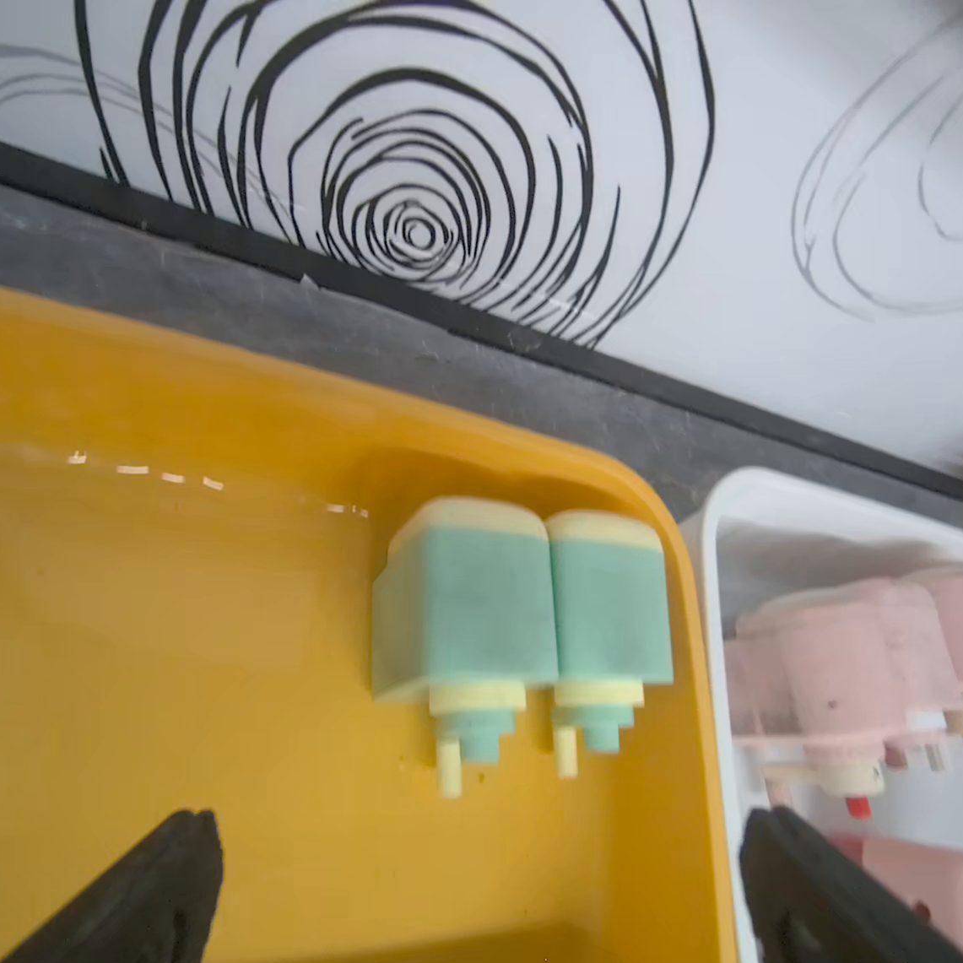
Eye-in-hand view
how far do I still have to push forward to be even with the yellow tub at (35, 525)
Round it.

13 centimeters

How far should you strafe to line up with the yellow tub? Round it.

17 centimeters to the left

